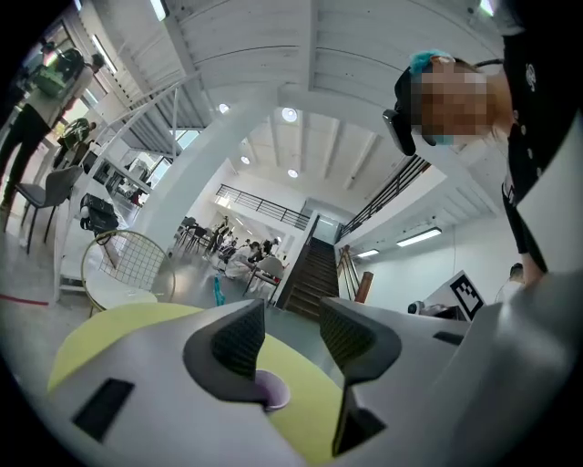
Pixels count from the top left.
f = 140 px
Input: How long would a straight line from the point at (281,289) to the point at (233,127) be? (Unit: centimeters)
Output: 236.5
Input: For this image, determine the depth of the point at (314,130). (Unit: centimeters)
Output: 496.1
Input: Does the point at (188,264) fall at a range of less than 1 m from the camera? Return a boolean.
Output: False
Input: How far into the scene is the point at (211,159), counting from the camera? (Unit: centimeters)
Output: 90.6
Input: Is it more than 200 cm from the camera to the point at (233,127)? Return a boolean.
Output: False
